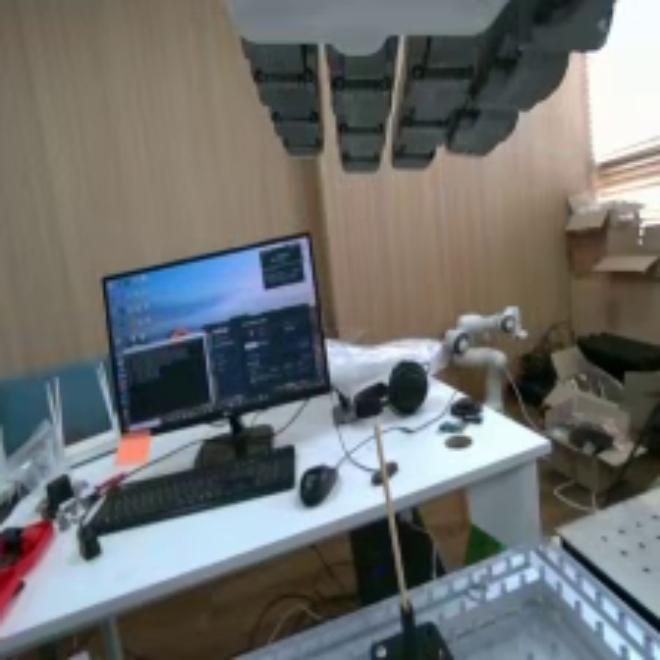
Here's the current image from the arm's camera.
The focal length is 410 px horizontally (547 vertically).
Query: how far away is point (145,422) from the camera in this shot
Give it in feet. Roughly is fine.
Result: 3 feet
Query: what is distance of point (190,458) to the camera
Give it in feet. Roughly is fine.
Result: 4 feet
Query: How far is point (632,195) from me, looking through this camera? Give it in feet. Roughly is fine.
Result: 9 feet
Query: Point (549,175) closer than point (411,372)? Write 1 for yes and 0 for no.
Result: 0
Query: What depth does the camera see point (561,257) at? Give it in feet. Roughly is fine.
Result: 10 feet
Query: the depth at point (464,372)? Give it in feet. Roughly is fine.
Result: 10 feet
